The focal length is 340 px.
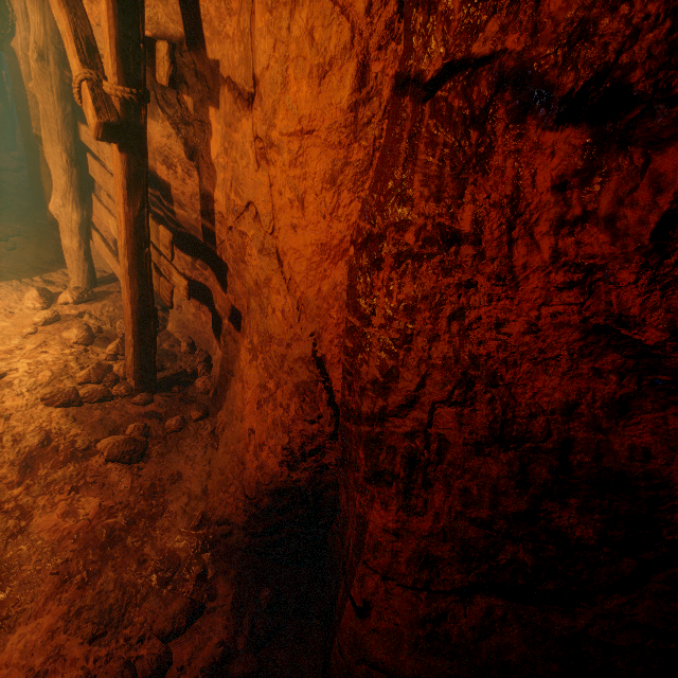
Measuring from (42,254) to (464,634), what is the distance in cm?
777

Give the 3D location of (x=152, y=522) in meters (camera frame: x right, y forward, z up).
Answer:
(-1.63, 2.96, -1.60)

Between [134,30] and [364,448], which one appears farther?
[134,30]

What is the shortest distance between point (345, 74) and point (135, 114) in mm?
1805

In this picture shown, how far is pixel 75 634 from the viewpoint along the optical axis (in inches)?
87.5

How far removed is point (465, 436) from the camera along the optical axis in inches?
57.3

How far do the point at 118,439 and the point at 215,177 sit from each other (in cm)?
262

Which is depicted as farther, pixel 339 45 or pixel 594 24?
pixel 339 45

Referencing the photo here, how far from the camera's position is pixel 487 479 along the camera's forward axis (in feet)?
4.74

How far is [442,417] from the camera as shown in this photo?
4.92 ft

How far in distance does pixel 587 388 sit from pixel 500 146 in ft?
2.78

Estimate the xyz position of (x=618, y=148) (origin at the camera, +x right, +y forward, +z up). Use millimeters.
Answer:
(713, 866, 486)

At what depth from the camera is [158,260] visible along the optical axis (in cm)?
322

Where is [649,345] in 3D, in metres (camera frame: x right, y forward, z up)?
(0.91, 0.99, -0.02)

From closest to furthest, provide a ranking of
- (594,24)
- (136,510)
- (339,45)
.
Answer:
(594,24) < (339,45) < (136,510)

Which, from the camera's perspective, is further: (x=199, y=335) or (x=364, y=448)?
(x=199, y=335)

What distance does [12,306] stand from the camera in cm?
464

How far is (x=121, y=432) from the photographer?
3.46 m

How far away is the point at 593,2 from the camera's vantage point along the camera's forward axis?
0.84m

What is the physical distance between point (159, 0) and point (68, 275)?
184 inches

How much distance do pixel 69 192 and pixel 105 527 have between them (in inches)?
167

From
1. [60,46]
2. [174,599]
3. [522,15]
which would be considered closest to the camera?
[522,15]

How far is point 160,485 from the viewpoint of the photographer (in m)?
3.22
